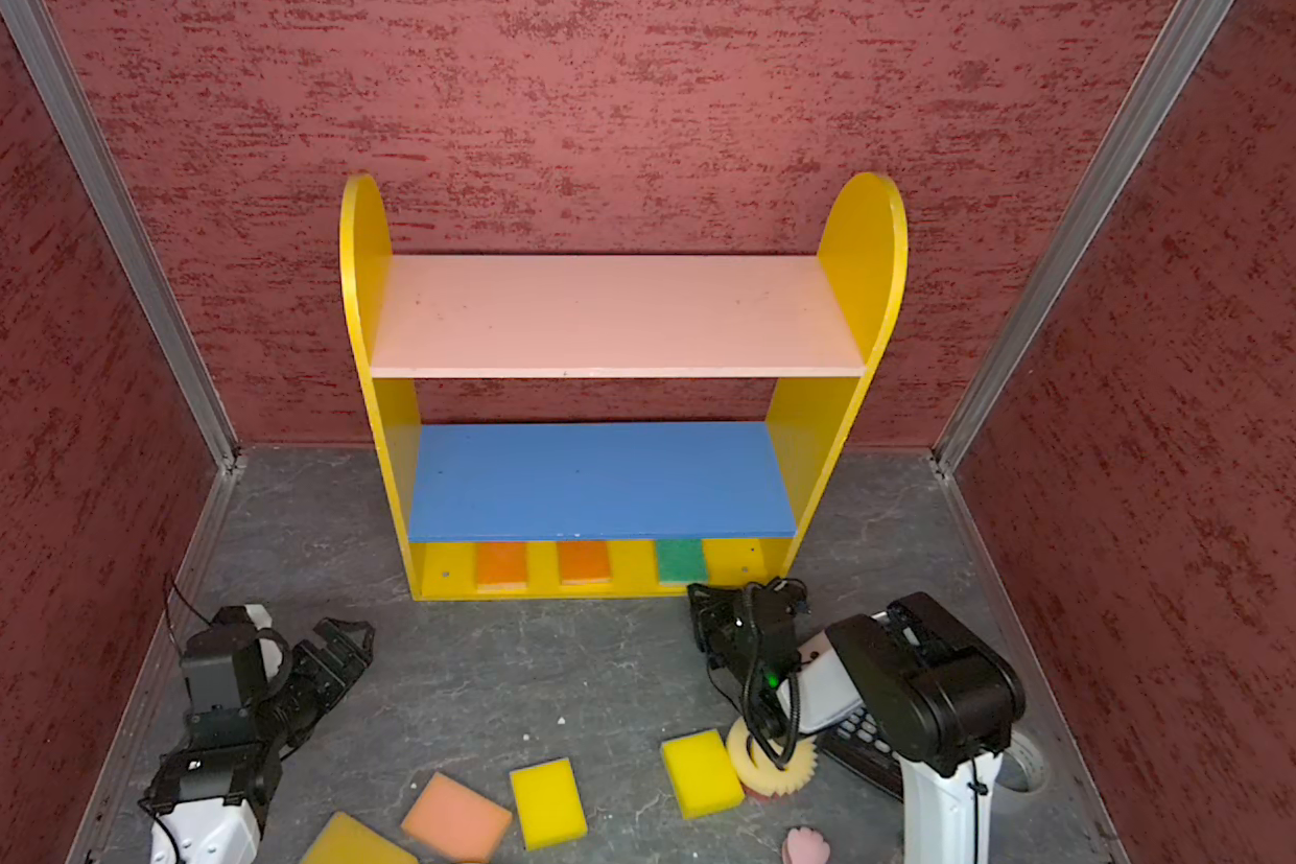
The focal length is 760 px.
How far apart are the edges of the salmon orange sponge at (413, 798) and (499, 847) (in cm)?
11.0
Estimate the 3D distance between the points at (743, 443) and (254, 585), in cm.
71.0
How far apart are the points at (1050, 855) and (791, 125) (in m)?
0.877
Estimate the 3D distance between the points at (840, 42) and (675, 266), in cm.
28.3
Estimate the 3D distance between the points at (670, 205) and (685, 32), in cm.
19.2
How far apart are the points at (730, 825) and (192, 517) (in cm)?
91.0
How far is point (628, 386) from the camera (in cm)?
116.6
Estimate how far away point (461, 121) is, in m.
0.868
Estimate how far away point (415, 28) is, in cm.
79.5
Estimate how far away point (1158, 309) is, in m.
0.856
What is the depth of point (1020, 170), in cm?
92.2
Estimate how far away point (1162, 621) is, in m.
0.838
